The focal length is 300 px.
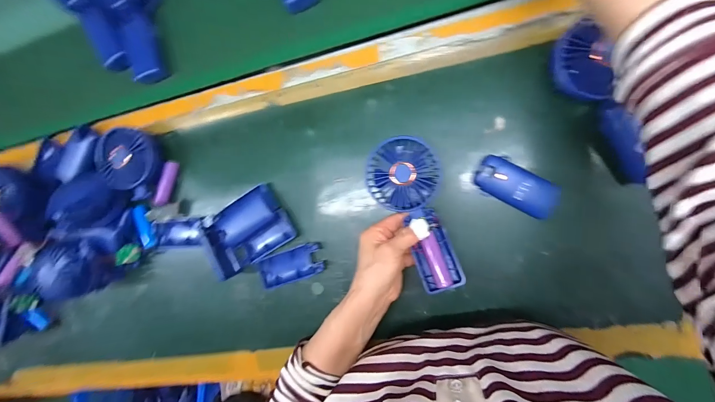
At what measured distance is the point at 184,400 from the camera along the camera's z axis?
43.38 inches

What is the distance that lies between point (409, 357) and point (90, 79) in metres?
0.915

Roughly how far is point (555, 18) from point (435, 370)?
1.285ft

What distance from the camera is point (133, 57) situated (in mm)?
459

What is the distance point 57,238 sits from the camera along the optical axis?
17.06 inches

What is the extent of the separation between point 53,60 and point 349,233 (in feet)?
2.518

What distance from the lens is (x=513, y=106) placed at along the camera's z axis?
14.23 inches

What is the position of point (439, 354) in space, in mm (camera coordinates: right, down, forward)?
(79, 148, 291)

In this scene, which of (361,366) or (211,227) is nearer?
(361,366)

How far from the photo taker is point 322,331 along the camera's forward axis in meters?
0.357

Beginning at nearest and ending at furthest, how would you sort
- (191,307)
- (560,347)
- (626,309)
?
(560,347), (626,309), (191,307)

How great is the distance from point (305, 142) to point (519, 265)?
31.4 cm

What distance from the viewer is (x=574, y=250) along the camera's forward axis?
35.9 cm

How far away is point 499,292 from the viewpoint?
1.223 ft

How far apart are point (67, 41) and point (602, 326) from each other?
107.6 cm

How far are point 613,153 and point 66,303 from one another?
840mm

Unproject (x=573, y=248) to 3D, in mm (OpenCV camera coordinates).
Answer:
(256, 57, 360)

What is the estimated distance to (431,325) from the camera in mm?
386

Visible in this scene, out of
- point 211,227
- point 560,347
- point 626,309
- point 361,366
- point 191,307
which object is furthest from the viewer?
point 191,307

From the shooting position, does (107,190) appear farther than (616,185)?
Yes

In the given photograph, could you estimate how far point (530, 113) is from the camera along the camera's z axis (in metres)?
0.361

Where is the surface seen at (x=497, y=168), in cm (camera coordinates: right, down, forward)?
(16.5, -3.9, 35.6)

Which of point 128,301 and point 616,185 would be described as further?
point 128,301
